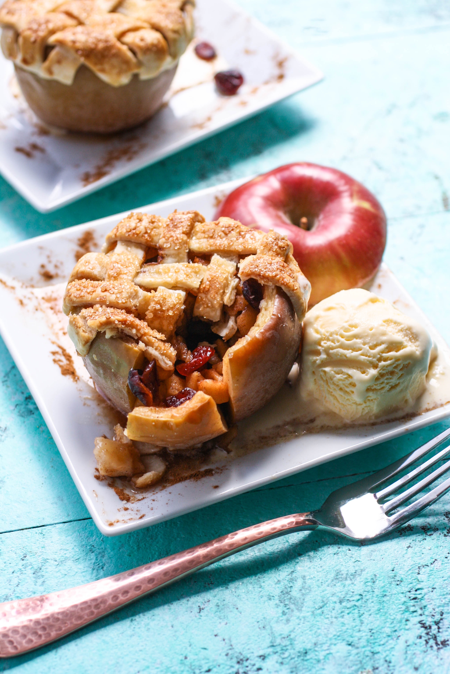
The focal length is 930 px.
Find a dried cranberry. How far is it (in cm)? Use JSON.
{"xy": [152, 380], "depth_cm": 31.1}
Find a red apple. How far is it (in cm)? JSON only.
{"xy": [316, 222], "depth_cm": 39.2}
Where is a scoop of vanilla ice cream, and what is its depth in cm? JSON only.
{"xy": [362, 356], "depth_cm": 33.1}
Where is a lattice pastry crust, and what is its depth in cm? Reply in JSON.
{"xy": [181, 300], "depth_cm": 31.9}
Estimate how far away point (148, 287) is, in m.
0.324
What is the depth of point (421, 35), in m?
0.541
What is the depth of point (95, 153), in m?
0.443
